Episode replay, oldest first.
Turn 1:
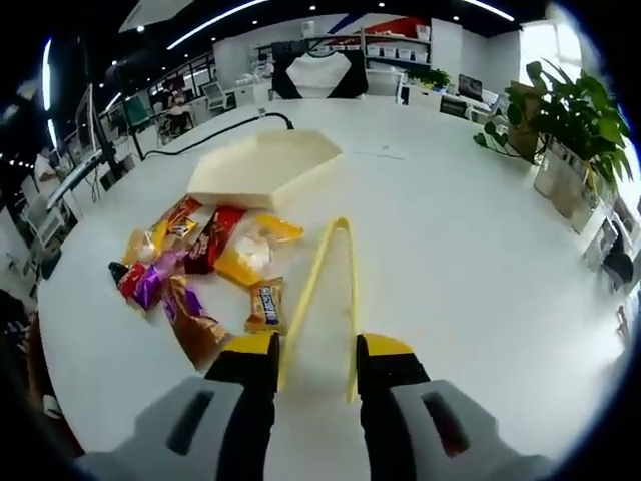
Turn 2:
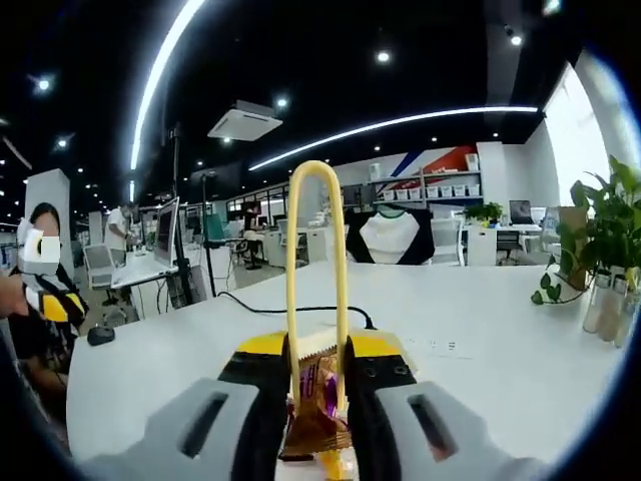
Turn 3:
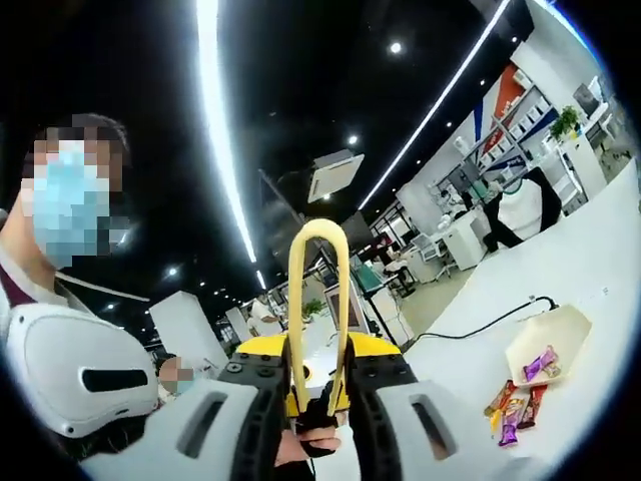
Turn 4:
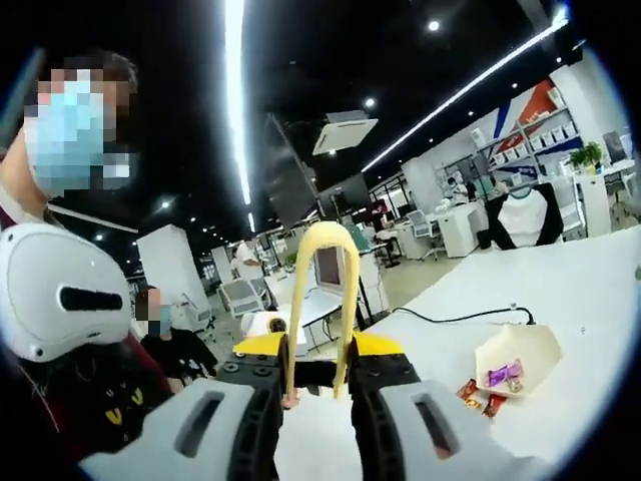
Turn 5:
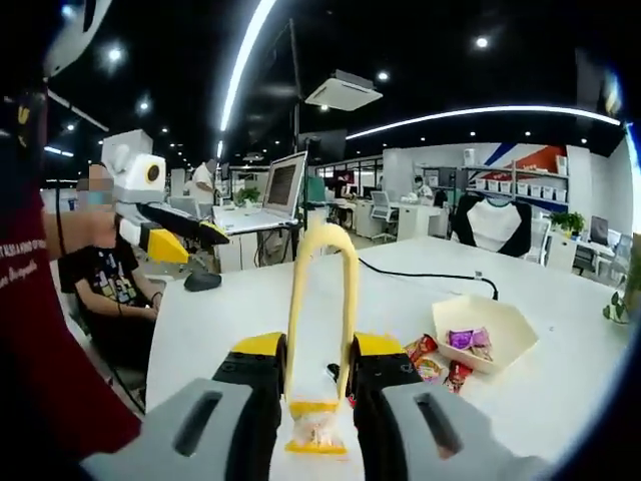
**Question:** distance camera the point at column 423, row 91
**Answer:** Approximately 2614 millimetres.

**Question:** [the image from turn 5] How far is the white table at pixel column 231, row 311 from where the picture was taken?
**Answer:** Approximately 368 millimetres.

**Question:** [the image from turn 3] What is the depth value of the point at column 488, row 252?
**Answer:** Approximately 2717 millimetres.

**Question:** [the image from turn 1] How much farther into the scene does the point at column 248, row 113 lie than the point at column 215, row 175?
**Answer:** Approximately 394 millimetres.

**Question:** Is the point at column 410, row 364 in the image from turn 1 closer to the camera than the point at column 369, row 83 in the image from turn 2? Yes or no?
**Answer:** Yes.

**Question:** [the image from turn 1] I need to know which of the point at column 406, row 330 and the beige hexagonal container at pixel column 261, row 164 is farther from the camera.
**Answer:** The beige hexagonal container at pixel column 261, row 164.

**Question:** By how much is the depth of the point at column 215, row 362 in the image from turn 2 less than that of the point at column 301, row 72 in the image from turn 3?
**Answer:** 1443 millimetres.

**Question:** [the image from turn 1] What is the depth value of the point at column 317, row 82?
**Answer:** Approximately 804 millimetres.

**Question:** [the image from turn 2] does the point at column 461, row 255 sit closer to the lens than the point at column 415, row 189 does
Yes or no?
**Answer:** Yes.

